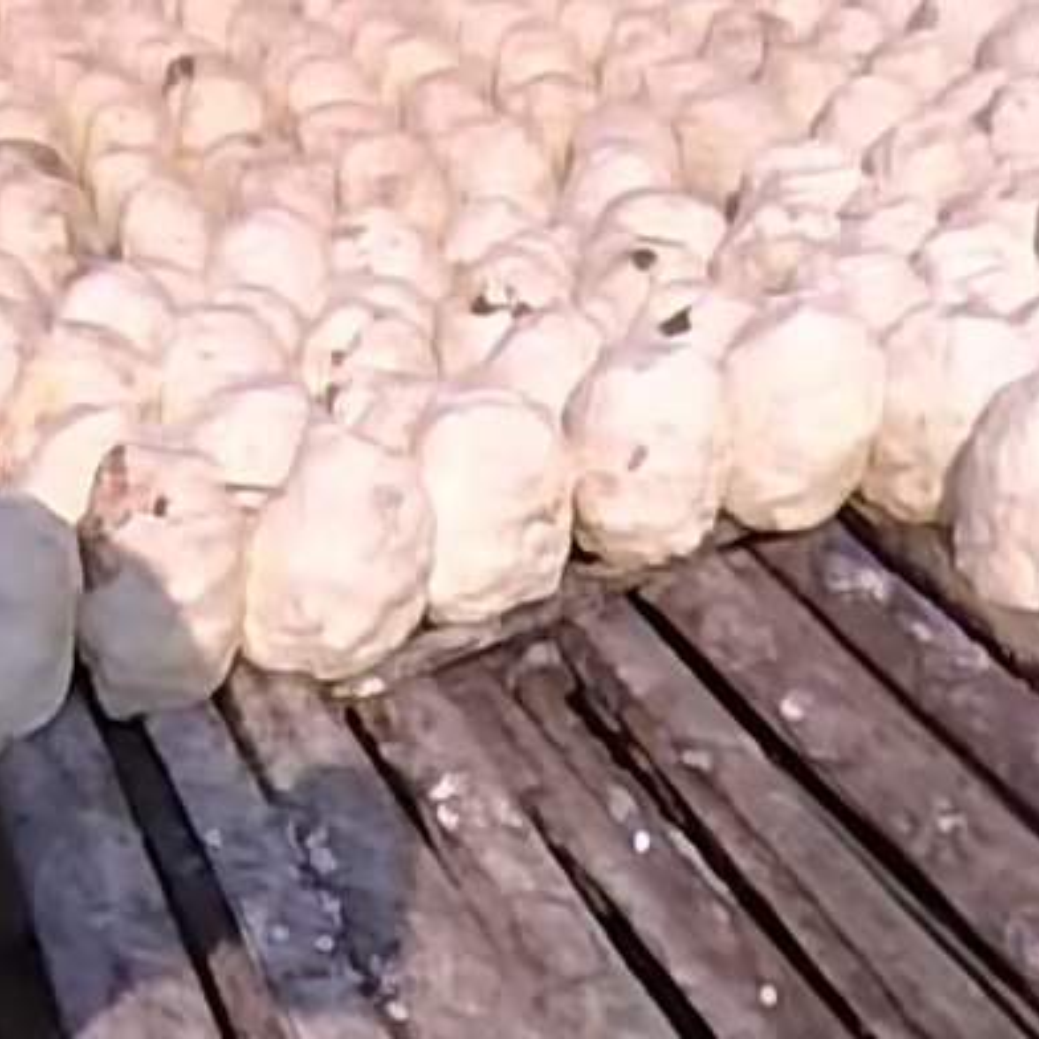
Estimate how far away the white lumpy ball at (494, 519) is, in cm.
86.8
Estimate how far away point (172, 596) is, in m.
0.79
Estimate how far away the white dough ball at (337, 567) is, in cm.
83.7
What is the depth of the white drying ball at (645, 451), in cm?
88.1
